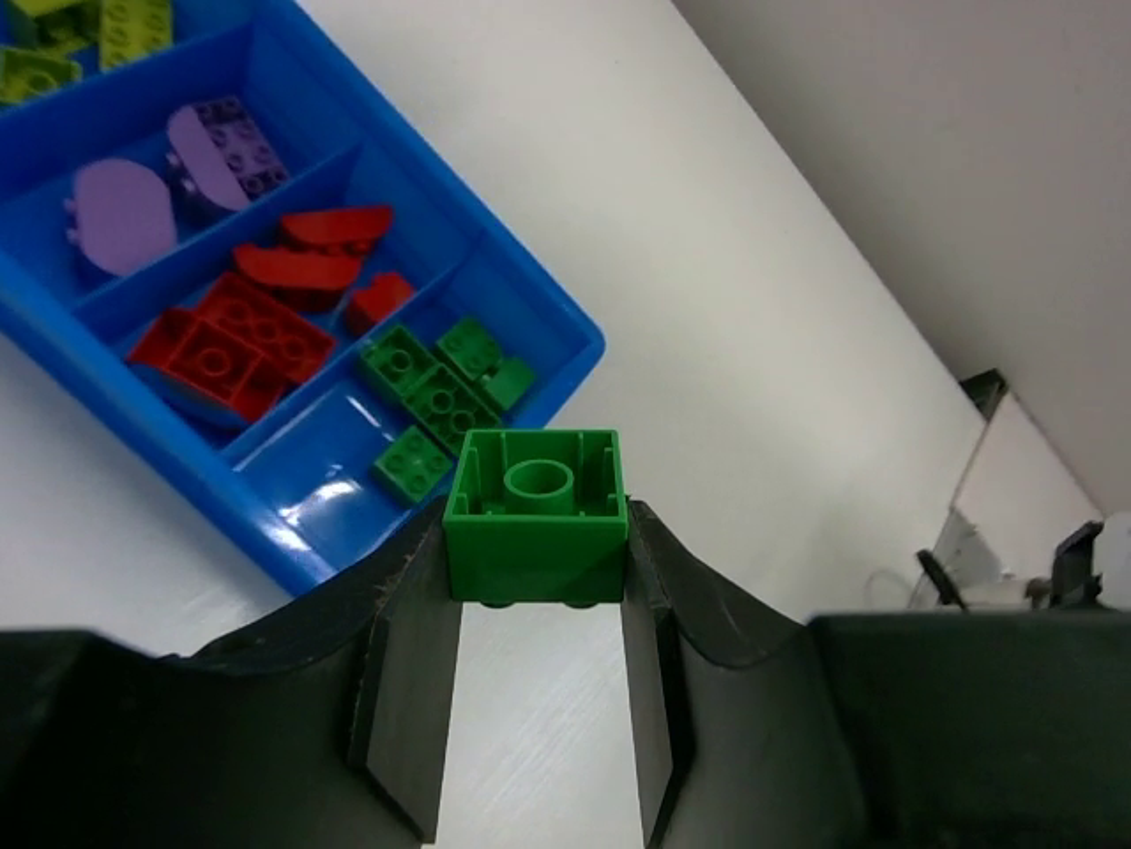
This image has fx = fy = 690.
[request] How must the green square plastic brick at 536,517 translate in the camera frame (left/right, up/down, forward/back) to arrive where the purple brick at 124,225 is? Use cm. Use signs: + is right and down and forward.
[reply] -20, -11, 20
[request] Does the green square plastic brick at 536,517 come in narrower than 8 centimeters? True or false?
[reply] True.
